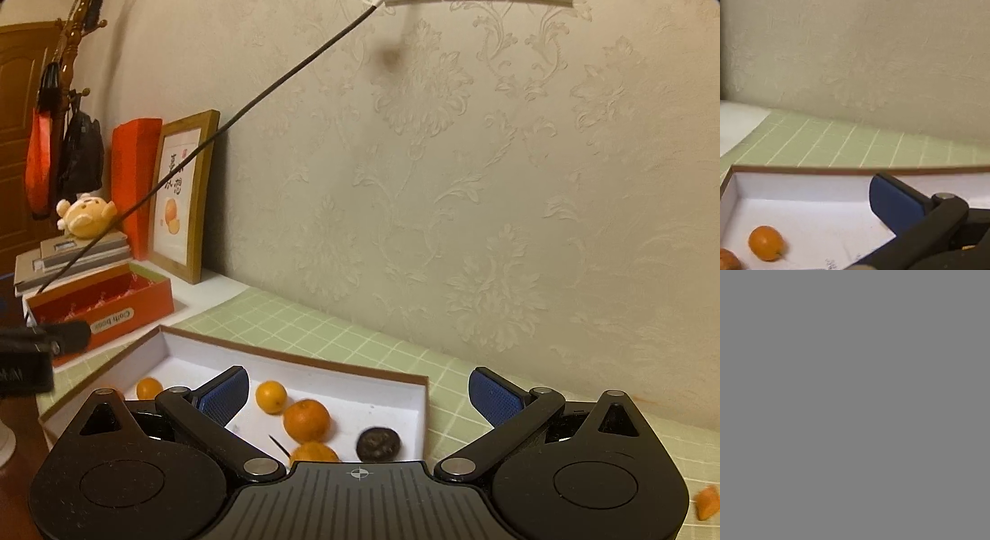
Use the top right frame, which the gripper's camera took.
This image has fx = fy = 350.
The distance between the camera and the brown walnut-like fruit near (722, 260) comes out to 26.8 centimetres.
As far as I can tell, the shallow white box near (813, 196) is 38.9 centimetres from the camera.
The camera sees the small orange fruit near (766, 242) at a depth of 30.0 centimetres.
